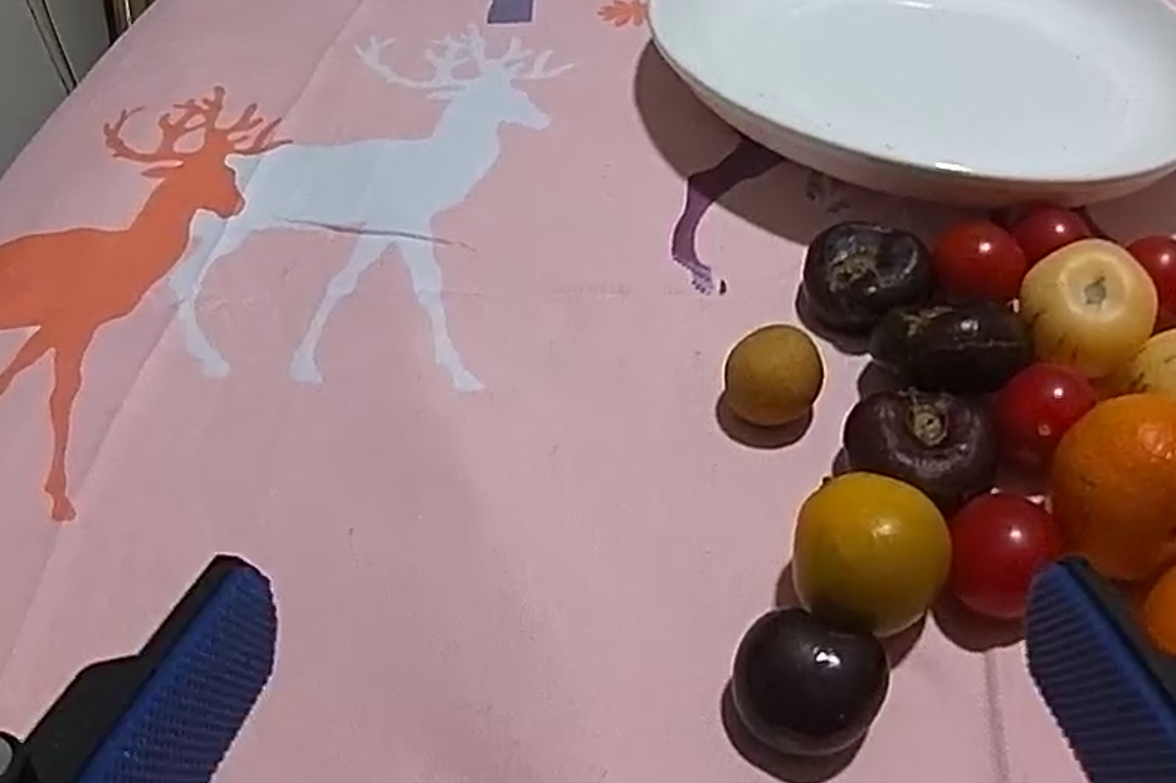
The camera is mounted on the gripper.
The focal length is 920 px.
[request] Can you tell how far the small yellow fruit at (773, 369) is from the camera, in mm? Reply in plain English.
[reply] Measured from the camera, the small yellow fruit at (773, 369) is 245 mm away.
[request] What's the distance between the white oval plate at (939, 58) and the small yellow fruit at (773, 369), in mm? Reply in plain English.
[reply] Measured in 3D, the distance from the white oval plate at (939, 58) to the small yellow fruit at (773, 369) is 223 mm.
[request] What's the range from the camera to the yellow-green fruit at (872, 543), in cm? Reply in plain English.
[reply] The z-distance from the camera to the yellow-green fruit at (872, 543) is 19.1 cm.
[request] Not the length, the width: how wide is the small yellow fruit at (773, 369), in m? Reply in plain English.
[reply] From the image, the width of the small yellow fruit at (773, 369) is estimated at 0.027 m.
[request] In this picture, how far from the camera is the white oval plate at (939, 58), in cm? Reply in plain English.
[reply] Measured from the camera, the white oval plate at (939, 58) is 39.6 cm away.
